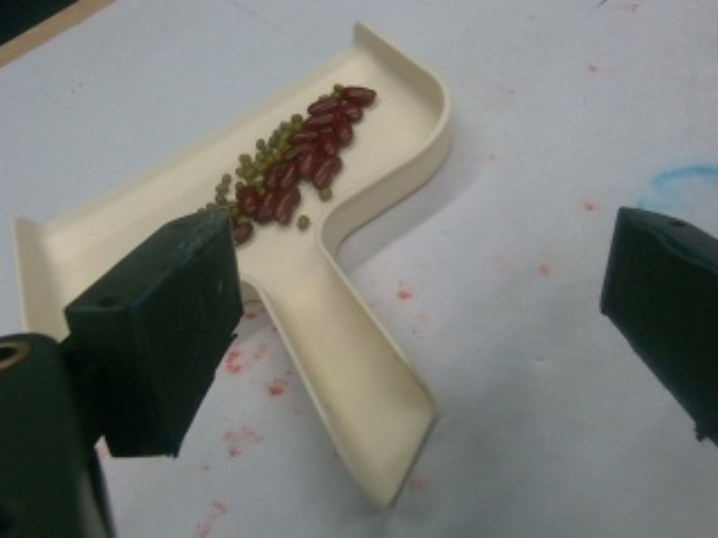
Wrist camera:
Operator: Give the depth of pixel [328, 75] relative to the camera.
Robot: Roughly 0.240 metres from the viewpoint.
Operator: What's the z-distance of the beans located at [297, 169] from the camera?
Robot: It's about 0.202 metres away.
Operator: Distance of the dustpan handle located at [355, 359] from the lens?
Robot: Maybe 0.154 metres.
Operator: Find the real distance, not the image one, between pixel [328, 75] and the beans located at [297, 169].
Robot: Roughly 0.067 metres in a straight line.
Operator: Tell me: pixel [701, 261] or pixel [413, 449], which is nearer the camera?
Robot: Pixel [701, 261].
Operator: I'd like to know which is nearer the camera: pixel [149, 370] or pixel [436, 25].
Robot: Should be pixel [149, 370].
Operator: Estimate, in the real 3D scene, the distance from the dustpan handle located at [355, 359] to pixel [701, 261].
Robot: Around 0.102 metres, point to point.
